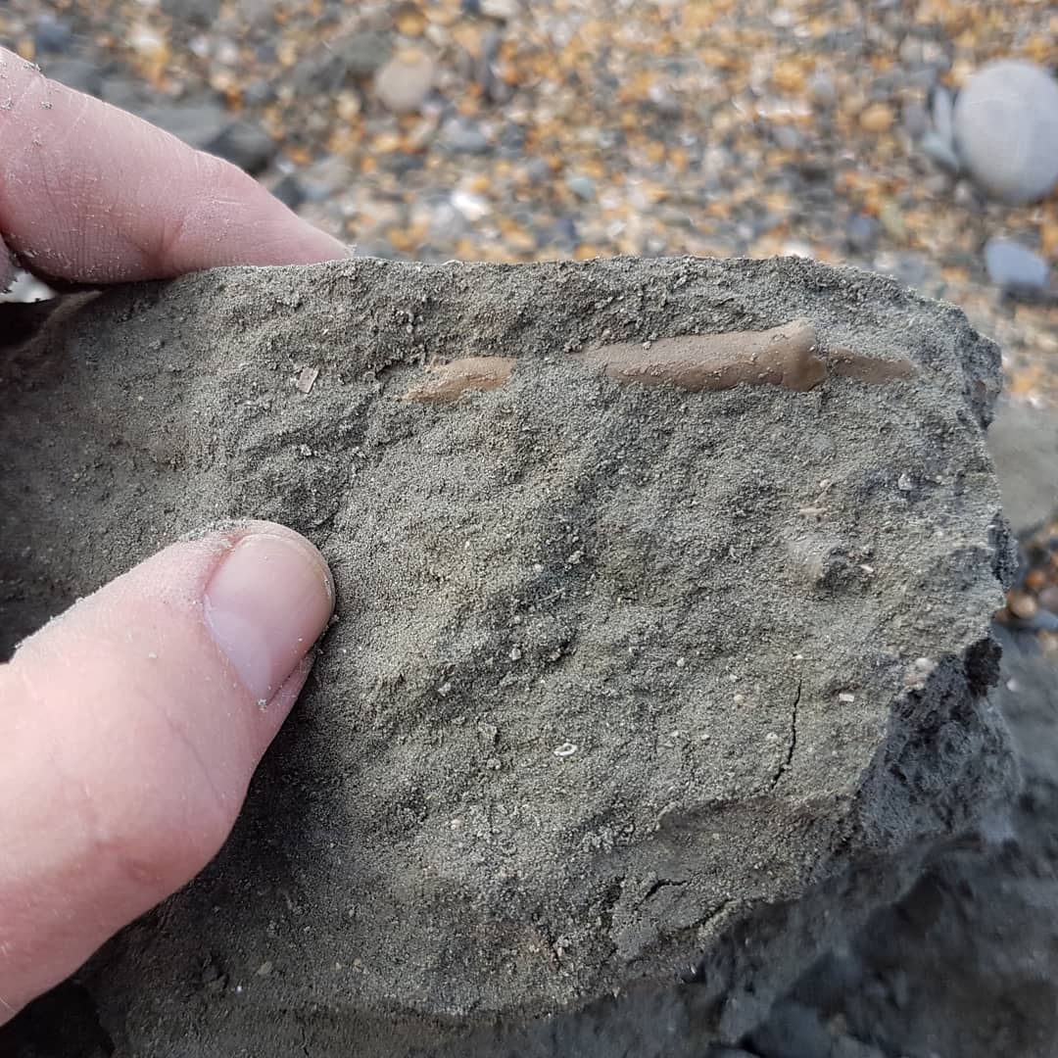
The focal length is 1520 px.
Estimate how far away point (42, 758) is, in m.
0.27
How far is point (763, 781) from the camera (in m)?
0.27
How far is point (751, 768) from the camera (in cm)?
27.2
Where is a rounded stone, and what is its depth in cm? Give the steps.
Pixel: (406, 81)
Edge pixels: (385, 107), (425, 54)
Size in pixels = √((425 - 385)² + (107 - 54)²) = 66 px
True size ≈ 2.0 cm
Distance = focal length · true size / size in pixels = 1520 · 2.0 / 66 = 46.1 cm
